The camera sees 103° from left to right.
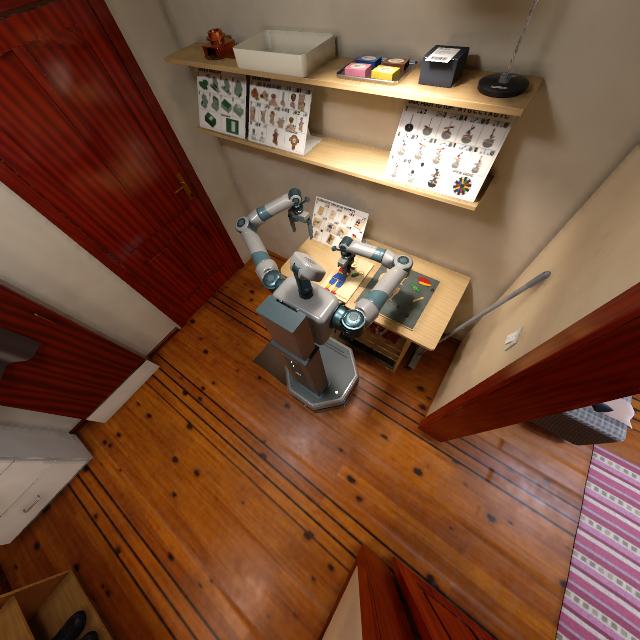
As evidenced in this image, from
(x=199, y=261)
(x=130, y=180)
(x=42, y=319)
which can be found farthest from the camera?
(x=199, y=261)

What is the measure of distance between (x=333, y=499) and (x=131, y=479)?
1.550 meters

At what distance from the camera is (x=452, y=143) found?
103.6cm

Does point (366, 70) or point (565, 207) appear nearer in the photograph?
point (366, 70)

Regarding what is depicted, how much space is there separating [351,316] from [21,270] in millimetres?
1896

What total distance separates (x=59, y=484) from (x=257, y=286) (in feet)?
7.176

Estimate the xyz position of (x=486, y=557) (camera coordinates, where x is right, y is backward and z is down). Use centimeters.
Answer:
(100.5, -153.8, 143.4)

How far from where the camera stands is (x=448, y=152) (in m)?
1.054

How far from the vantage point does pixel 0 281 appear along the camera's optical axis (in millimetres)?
1355

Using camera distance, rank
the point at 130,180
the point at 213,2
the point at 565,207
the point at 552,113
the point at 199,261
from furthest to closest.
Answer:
the point at 199,261 → the point at 130,180 → the point at 213,2 → the point at 565,207 → the point at 552,113

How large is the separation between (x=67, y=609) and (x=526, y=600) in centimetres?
272.2

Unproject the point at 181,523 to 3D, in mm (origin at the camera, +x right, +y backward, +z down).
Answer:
(-968, -1781, 1423)

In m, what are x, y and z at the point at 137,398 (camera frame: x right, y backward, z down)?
(-1.627, -2.270, 0.700)

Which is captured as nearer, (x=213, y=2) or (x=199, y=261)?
(x=213, y=2)

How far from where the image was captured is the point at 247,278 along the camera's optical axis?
2831 millimetres

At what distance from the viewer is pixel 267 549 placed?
166.3cm

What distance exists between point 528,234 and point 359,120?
102.7 centimetres

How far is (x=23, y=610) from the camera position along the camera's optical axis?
148.4 cm

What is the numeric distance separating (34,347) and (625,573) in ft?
11.933

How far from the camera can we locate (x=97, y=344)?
6.022 feet

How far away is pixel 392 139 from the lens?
1.289 metres

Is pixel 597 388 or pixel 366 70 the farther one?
pixel 366 70

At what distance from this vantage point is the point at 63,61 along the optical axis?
4.130 ft
